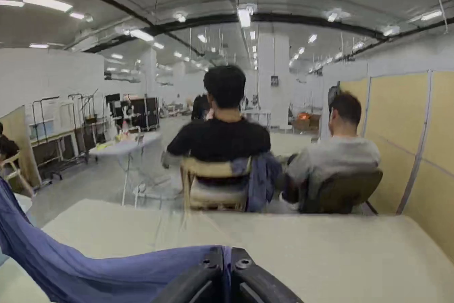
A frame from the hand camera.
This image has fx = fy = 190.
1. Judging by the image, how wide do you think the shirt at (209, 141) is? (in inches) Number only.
8.2
